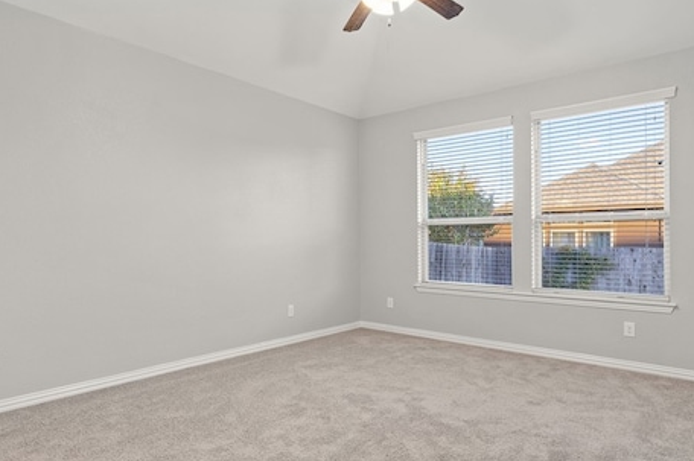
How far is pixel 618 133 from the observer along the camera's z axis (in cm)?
432

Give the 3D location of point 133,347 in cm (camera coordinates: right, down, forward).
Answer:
(-169, 93, 362)

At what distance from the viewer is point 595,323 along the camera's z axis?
4318mm

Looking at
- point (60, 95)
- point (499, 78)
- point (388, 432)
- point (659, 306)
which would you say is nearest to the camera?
point (388, 432)

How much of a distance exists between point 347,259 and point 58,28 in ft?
12.0

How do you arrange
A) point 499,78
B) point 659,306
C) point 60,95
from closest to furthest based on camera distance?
point 60,95, point 659,306, point 499,78

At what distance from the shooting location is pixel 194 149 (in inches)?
162

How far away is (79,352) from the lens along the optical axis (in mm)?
3308

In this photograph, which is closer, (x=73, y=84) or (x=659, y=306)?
(x=73, y=84)

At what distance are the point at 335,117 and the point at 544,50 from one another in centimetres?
226

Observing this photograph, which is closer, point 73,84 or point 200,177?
point 73,84

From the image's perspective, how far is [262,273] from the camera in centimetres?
469

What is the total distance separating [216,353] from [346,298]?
1.91m

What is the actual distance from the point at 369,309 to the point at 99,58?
154 inches

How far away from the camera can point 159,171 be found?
12.6 feet

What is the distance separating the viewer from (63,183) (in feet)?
10.7

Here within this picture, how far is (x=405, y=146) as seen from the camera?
18.2 feet

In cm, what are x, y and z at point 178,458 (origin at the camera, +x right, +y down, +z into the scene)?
(-85, 115, 231)

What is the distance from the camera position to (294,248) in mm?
5046

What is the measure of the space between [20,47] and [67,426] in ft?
8.06

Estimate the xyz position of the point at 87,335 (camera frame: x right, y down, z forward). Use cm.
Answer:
(-191, 77, 335)

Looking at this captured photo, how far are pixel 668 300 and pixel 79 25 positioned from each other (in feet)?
16.3
